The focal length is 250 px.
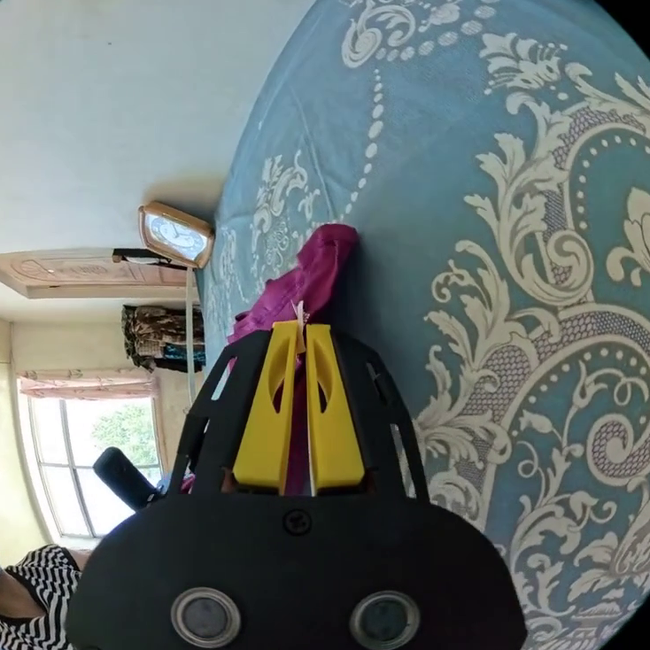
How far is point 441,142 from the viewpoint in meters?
0.138

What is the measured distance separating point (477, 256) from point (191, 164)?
36.42 inches

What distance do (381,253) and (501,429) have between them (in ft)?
0.505

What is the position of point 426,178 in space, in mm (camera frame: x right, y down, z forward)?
(75, -104, 155)

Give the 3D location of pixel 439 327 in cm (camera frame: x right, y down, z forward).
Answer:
(7.6, 0.1, 15.6)

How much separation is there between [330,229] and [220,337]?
0.756 meters

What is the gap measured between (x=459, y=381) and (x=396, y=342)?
0.192ft

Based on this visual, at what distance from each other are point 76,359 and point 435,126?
380.4cm

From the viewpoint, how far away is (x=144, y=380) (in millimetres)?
2527

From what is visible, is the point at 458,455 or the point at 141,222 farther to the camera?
the point at 141,222

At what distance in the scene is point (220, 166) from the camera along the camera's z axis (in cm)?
72.0

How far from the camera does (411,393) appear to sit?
0.175 metres

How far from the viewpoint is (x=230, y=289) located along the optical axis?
2.300 feet

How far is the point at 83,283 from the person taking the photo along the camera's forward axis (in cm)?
152.9

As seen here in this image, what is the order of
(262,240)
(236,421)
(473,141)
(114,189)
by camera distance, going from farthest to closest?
(114,189) > (262,240) > (473,141) > (236,421)

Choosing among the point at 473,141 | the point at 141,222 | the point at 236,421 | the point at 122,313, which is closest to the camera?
the point at 236,421

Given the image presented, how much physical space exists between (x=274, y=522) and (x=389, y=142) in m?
0.252

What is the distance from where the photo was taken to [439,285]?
156 mm

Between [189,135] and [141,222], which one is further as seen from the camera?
[141,222]

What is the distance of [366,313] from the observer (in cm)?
21.8

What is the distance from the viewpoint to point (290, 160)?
34.8 centimetres

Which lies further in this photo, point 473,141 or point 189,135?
point 189,135

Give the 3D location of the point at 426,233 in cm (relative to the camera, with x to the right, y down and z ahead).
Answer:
(7.2, -6.3, 16.1)
